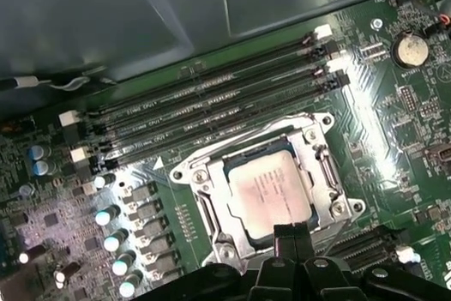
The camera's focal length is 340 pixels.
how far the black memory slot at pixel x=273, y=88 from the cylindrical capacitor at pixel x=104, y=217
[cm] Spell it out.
twelve centimetres

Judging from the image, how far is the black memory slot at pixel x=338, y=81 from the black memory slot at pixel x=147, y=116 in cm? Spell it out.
eleven centimetres

